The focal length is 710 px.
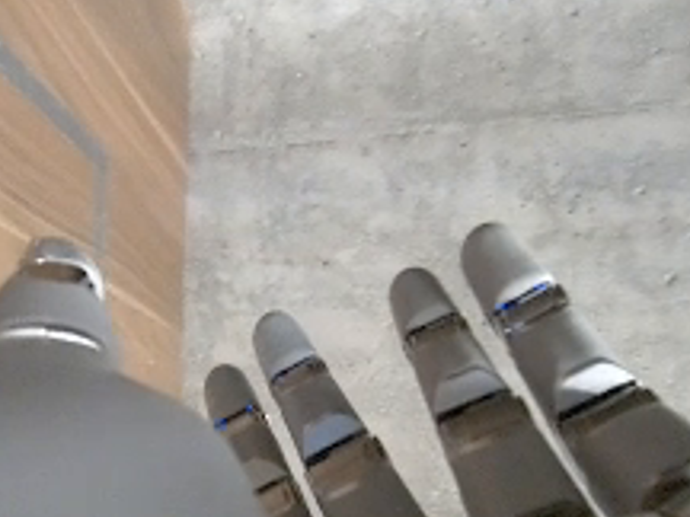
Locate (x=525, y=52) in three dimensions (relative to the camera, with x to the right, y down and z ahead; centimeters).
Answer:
(16.5, -17.4, 77.7)

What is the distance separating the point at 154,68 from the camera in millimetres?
691

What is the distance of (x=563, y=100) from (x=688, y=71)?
10.5cm

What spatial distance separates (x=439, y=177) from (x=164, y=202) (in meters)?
0.28

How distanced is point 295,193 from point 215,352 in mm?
176

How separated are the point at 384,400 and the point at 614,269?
0.779 feet

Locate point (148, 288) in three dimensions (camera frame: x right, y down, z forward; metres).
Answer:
(-0.183, 0.025, 0.641)

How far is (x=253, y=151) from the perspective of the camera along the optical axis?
0.79 meters

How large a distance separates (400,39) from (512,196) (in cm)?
18.7

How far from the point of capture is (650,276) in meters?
0.72

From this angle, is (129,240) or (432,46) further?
(432,46)

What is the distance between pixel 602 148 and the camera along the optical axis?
75.1 cm

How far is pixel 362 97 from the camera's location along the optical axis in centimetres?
78.7

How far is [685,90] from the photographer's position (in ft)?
2.47

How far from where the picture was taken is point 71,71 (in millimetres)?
503

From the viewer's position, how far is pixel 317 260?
759 millimetres

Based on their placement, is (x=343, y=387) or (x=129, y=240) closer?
(x=129, y=240)

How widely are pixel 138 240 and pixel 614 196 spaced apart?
44.6 centimetres

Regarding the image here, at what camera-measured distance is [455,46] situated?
2.578 feet

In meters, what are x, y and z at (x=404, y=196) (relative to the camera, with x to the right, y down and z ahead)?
(0.053, -0.052, 0.763)
